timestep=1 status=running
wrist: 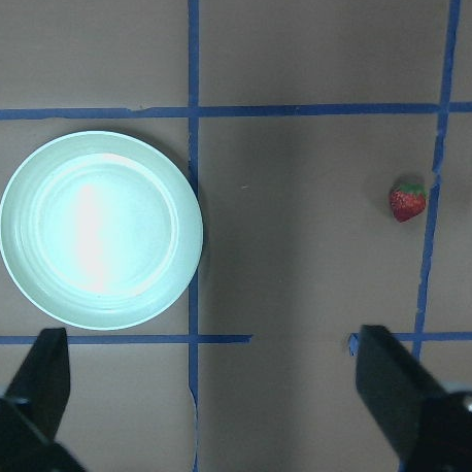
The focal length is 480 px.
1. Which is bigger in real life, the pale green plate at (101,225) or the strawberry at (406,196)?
the pale green plate
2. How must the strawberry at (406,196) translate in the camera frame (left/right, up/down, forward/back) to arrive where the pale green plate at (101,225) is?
0.288 m to the left, 0.027 m down, 0.028 m forward
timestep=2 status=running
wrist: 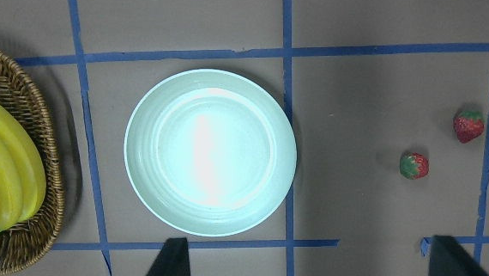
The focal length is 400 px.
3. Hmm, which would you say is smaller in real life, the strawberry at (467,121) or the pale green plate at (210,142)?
the strawberry
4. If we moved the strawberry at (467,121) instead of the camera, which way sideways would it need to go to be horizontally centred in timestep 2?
left
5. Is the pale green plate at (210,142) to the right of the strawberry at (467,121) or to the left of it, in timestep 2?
left
